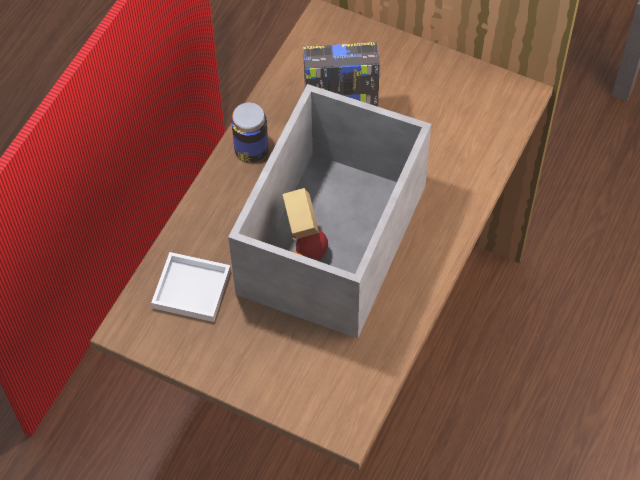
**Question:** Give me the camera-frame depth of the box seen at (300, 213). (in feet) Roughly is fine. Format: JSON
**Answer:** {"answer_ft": 9}

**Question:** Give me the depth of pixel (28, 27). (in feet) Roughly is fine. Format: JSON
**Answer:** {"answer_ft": 14}

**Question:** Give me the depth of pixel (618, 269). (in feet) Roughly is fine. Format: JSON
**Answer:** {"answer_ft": 12}

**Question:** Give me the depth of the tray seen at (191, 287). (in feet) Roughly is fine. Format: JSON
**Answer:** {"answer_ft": 9}

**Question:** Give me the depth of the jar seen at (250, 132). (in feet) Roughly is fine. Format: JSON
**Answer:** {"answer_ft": 9}

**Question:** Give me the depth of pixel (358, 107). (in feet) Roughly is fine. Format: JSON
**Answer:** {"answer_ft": 9}

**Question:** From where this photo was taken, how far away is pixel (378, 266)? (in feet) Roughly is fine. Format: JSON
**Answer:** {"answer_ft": 9}

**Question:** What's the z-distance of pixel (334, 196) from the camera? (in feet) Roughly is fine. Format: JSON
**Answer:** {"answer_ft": 10}

